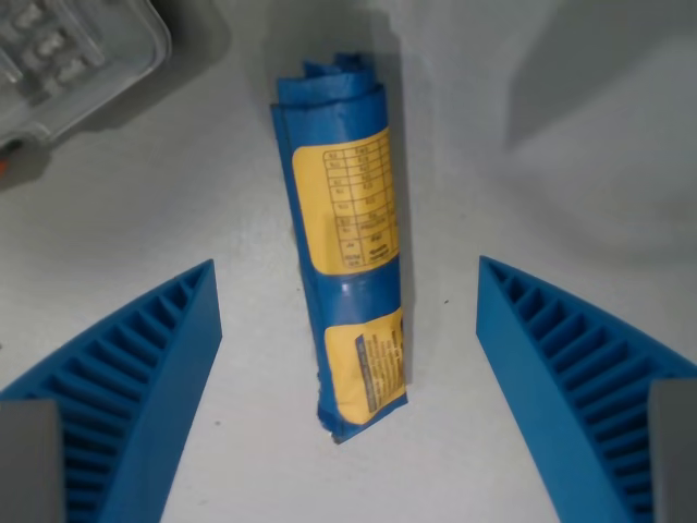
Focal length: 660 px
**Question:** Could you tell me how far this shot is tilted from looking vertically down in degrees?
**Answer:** 25

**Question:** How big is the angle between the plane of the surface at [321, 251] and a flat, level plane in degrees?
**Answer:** 26

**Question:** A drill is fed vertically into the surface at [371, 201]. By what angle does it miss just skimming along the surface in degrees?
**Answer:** 68

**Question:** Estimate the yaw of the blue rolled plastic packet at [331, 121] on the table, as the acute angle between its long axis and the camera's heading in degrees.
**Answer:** 5

